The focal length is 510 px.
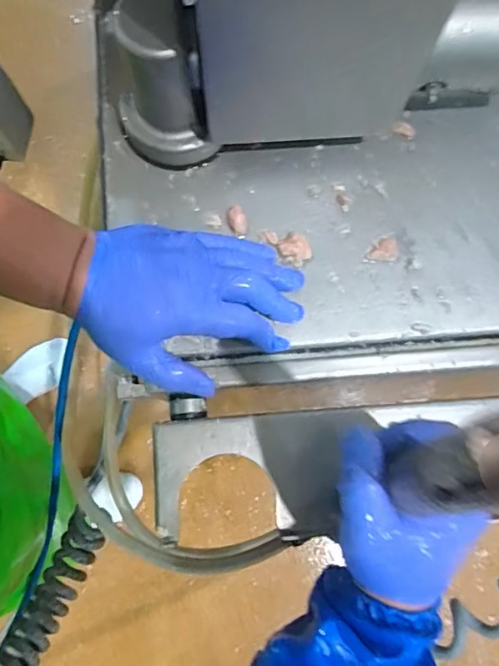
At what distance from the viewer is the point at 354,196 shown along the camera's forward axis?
1.340ft

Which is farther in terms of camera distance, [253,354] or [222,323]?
[253,354]

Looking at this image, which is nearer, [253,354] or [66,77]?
[253,354]

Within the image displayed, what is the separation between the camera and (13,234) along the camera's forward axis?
0.31 metres

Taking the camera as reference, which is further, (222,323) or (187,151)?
(187,151)

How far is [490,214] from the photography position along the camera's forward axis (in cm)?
41.1

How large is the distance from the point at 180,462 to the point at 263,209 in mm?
208

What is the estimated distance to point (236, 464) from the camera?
3.941 feet

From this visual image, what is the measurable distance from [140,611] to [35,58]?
1474 millimetres

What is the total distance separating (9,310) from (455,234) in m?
1.13

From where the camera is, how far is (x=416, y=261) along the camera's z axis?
15.79 inches

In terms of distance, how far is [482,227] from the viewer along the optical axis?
41.0 cm

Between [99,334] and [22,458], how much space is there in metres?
0.57

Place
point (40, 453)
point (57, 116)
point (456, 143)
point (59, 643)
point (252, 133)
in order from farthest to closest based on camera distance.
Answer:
point (57, 116) → point (59, 643) → point (40, 453) → point (456, 143) → point (252, 133)

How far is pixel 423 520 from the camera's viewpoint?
0.876ft

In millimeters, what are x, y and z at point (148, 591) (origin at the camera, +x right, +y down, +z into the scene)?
(-227, 584, 1144)

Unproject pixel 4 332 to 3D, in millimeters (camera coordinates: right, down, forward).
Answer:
(-609, -1, 1258)

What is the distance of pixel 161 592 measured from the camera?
114.5cm

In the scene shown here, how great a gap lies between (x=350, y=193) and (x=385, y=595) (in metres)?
0.29

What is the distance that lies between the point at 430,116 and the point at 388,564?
35.0 centimetres

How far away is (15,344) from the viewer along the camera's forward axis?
126.7cm

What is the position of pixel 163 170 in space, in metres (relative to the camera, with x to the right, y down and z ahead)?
(-0.069, -0.131, 0.407)

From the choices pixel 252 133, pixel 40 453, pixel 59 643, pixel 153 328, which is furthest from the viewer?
pixel 59 643
